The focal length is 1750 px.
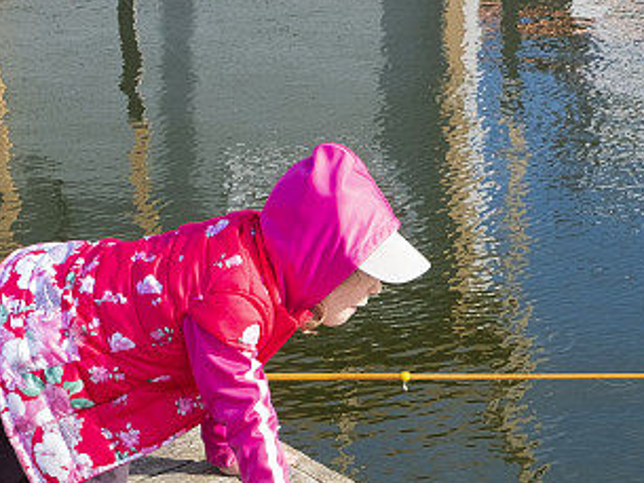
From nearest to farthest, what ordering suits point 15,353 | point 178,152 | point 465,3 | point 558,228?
point 15,353 → point 558,228 → point 178,152 → point 465,3

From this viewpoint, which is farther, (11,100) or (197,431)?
(11,100)

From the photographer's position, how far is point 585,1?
10.6 metres

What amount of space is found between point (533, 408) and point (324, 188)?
218 centimetres

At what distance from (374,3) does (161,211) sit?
3947mm

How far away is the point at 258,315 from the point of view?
133 inches

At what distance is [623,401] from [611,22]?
5.17 m

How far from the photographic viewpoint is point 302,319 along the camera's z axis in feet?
11.5

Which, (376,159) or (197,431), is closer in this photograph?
(197,431)

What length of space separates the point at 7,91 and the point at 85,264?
570 centimetres

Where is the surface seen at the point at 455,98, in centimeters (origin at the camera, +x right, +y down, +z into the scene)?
(66, -71, 865)

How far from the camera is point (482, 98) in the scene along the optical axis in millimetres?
8660

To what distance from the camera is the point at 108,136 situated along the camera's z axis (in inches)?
324

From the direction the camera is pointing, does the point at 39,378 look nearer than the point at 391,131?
Yes

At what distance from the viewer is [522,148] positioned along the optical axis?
7793 millimetres

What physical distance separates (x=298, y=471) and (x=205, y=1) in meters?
7.27

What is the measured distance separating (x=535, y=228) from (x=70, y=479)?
3.47m

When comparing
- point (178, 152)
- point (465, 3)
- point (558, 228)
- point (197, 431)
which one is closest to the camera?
point (197, 431)

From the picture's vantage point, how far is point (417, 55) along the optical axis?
951 cm

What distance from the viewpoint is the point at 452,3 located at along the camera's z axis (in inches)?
420

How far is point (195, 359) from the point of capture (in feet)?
11.1

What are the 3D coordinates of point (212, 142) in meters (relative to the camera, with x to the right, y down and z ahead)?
(-0.50, -0.45, 8.04)

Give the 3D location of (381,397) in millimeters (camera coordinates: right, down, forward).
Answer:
(183, 482, 5391)
